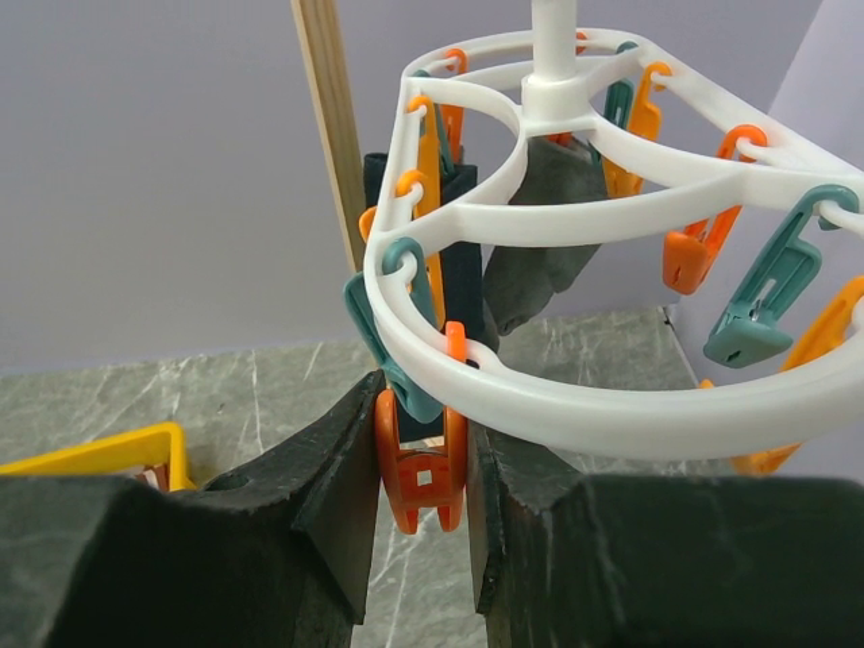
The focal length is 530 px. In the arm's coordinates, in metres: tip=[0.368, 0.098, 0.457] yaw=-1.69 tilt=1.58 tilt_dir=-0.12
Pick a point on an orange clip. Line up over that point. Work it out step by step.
Orange clip: at (424, 478)
Where the gripper would land: (423, 386)
Offset right in the picture ≈ 0.001 m
Offset up in the picture ≈ -0.024 m
Picture right, in the arm's axes = (cos(yaw), sin(yaw)) = (cos(-1.69), sin(-1.69)) = (-0.119, -0.993)
Picture up, in the arm's axes = (-sin(yaw), cos(yaw)) = (0.993, -0.119)
Move = offset right * picture right + offset up * picture up = 0.001 * (-0.119, -0.993) + (-0.024) * (0.993, -0.119) = (-0.024, 0.002) m
New position = tip + move = (0.368, 0.098) + (-0.024, 0.002) = (0.344, 0.100) m
Distance to move = sqrt((-0.024)^2 + 0.002^2) = 0.024 m
Lined up before moving (within 0.02 m)? 0.024 >= 0.02, so no
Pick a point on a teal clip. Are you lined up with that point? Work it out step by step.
Teal clip: at (745, 338)
Where the gripper would land: (423, 386)
Offset right in the picture ≈ 0.099 m
Offset up in the picture ≈ 0.020 m
Picture right, in the arm's axes = (cos(yaw), sin(yaw)) = (cos(-1.69), sin(-1.69)) = (-0.119, -0.993)
Picture up, in the arm's axes = (-sin(yaw), cos(yaw)) = (0.993, -0.119)
Move = offset right * picture right + offset up * picture up = 0.099 * (-0.119, -0.993) + 0.020 * (0.993, -0.119) = (0.008, -0.101) m
New position = tip + move = (0.368, 0.098) + (0.008, -0.101) = (0.376, -0.003) m
Distance to move = sqrt(0.008^2 + (-0.101)^2) = 0.101 m
Lined up (within 0.02 m)? 0.101 >= 0.02, so no
